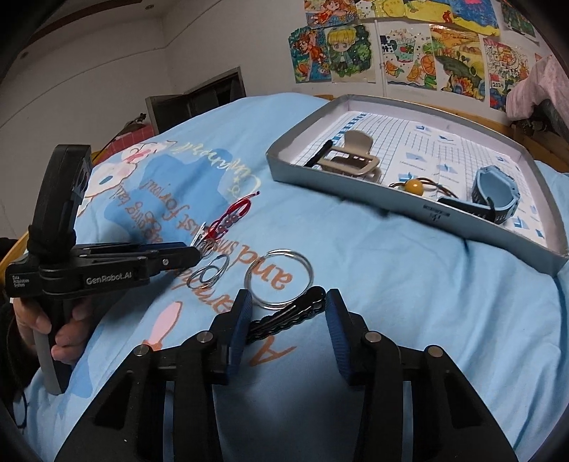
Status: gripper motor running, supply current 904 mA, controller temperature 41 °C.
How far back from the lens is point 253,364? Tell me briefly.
90mm.

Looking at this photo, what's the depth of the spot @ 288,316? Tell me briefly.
Estimated at 107mm.

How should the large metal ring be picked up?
Grip its thin wire rim gently from both sides of the wire, then lift straight up.

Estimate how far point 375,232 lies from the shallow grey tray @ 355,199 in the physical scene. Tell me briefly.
About 42mm, straight-line.

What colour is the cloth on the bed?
Light blue

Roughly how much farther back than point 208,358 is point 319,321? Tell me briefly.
Around 38mm deeper.

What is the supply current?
904 mA

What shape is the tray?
Rectangular

